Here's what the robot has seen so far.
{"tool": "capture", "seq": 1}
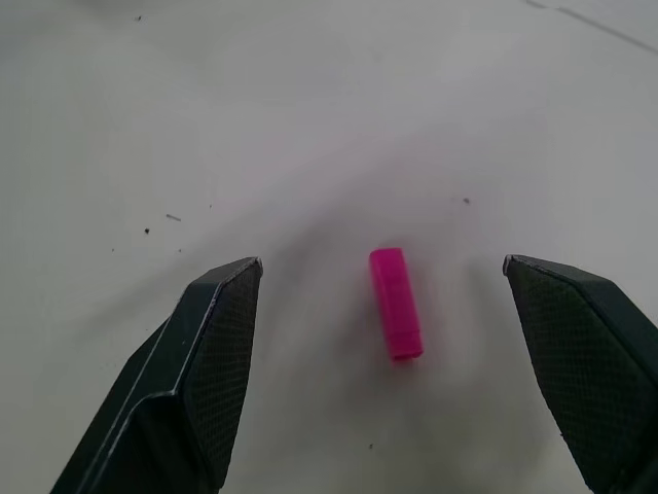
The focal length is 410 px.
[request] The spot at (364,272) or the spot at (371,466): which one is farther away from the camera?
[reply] the spot at (364,272)
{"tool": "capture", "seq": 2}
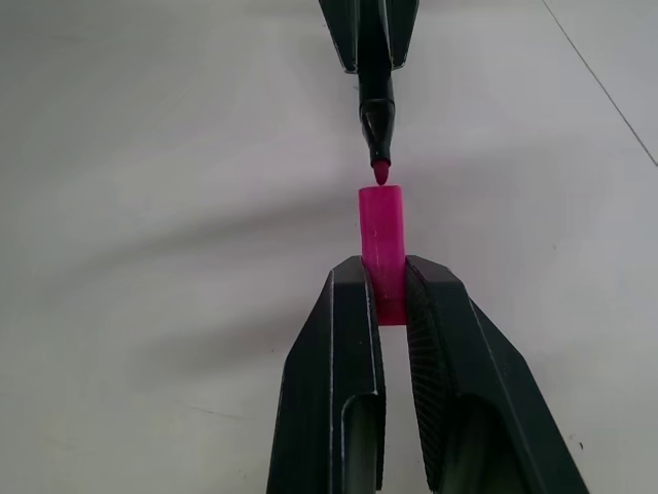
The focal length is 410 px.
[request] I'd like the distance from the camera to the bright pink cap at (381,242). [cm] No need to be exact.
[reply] about 9 centimetres
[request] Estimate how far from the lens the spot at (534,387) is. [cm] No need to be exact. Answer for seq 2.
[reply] about 6 centimetres
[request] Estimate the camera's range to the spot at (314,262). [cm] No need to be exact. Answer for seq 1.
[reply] about 13 centimetres
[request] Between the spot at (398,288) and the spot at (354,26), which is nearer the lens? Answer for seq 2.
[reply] the spot at (398,288)
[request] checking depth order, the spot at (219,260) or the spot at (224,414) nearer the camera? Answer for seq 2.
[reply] the spot at (224,414)
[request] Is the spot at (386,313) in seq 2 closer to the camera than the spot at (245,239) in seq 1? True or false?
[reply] true
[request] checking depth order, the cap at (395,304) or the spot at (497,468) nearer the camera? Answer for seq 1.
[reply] the spot at (497,468)
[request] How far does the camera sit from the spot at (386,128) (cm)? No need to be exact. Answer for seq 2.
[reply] about 12 centimetres
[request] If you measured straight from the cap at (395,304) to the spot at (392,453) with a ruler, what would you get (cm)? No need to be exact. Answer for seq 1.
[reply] about 4 centimetres
